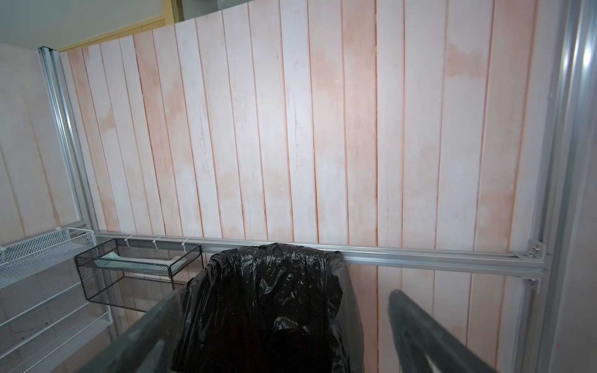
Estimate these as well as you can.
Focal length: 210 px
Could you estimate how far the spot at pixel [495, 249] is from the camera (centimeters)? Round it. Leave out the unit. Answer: 42
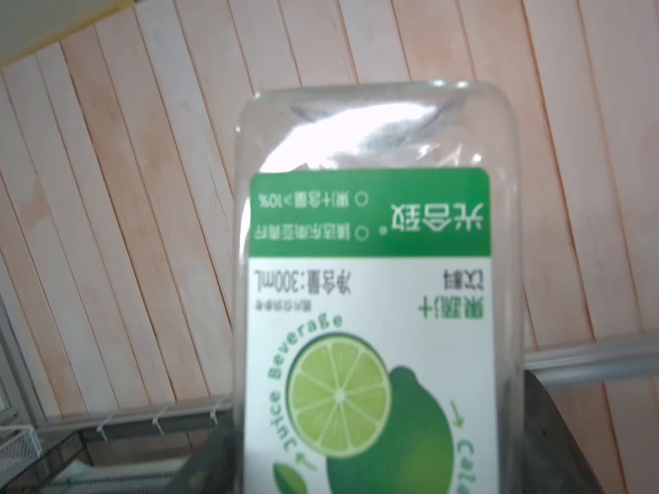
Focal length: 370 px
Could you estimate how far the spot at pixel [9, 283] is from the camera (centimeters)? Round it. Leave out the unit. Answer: 72
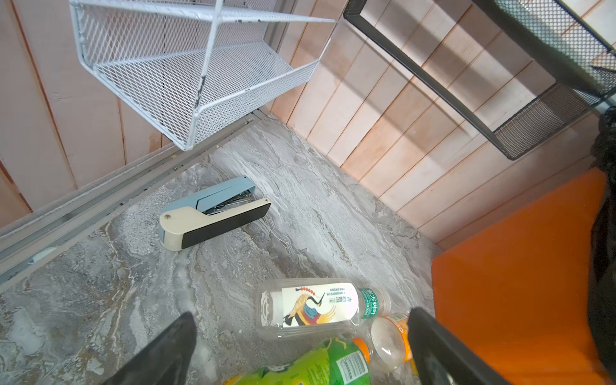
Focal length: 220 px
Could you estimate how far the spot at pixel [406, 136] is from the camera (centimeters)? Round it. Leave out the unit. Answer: 51
